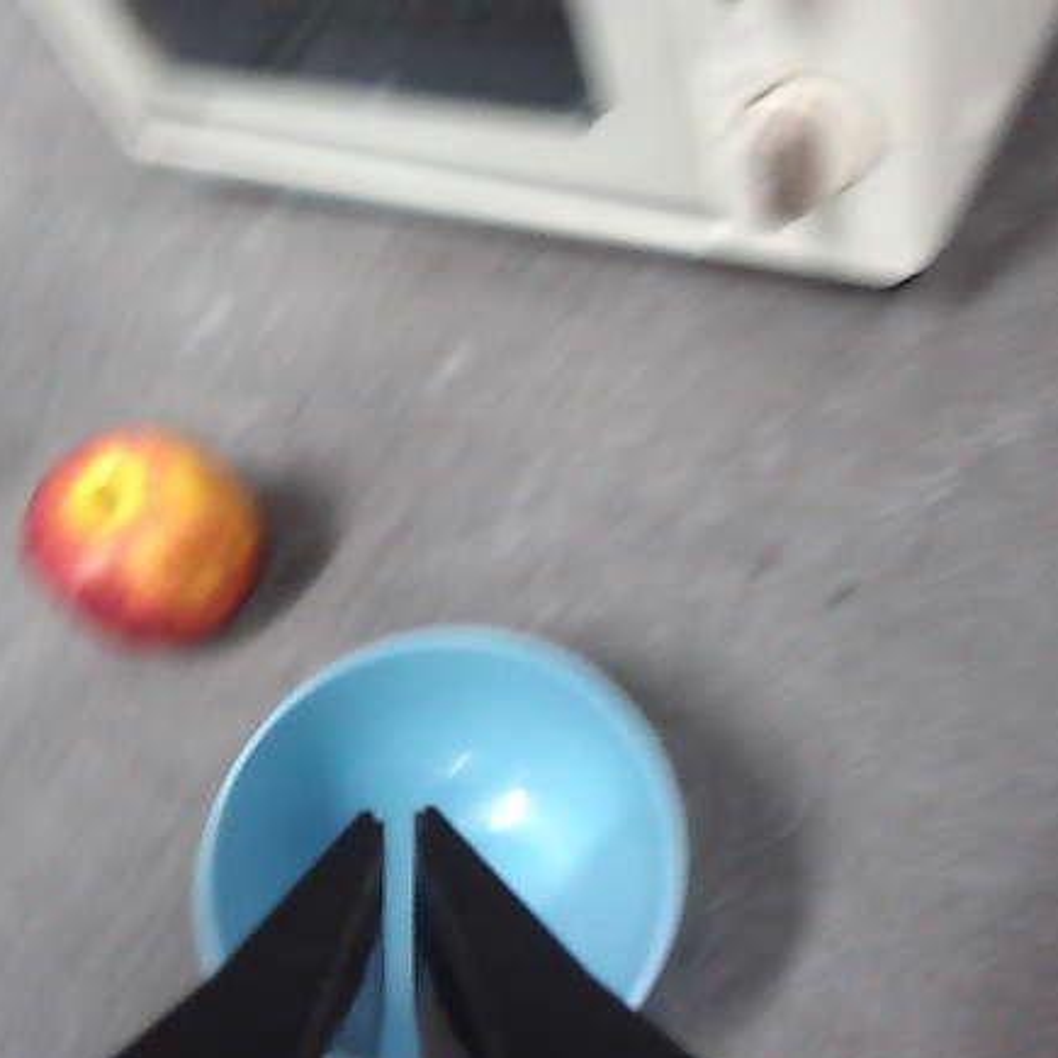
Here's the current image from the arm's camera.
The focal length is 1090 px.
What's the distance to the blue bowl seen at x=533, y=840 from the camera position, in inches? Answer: 12.2 in.
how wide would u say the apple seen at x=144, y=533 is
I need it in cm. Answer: 7.9 cm.
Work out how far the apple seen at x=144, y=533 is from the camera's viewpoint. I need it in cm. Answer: 34.9 cm.
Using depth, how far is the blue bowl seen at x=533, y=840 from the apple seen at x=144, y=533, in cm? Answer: 15.3 cm.
